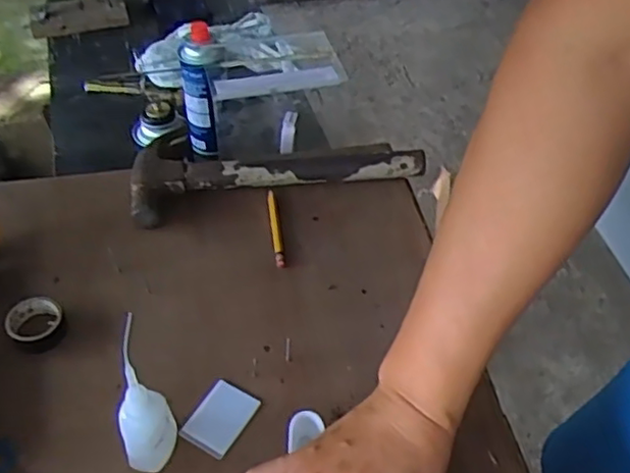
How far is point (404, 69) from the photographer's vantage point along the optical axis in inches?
88.29

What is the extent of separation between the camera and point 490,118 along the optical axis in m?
0.38

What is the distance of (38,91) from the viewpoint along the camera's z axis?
1.89 meters

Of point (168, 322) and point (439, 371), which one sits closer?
point (439, 371)

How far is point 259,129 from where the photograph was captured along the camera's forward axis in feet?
2.57

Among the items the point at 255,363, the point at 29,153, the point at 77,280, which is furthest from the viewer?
the point at 29,153

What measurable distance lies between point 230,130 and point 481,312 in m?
0.46

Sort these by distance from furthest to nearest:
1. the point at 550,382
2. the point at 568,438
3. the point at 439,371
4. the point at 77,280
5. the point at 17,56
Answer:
the point at 17,56, the point at 550,382, the point at 568,438, the point at 77,280, the point at 439,371

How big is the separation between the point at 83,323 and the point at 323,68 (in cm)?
39.9

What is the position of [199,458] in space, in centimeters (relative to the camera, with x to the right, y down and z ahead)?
(-8.4, 16.2, 48.4)

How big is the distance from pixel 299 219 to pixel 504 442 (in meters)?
0.28

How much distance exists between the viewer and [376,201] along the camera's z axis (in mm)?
676

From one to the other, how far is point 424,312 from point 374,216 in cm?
26.5

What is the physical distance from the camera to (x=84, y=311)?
1.868ft

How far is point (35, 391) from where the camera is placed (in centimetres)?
52.1

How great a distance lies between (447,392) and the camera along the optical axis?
1.302 ft

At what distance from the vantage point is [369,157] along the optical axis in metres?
0.68

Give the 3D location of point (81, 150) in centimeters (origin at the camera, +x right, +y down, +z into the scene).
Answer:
(-35.2, -13.0, 99.8)

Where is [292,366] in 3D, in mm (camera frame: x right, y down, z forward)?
(-19, 106, 539)

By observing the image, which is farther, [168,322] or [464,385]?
[168,322]

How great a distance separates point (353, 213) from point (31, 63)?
2117 millimetres

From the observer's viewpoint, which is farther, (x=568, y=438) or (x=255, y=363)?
(x=568, y=438)

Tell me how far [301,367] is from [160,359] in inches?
4.47
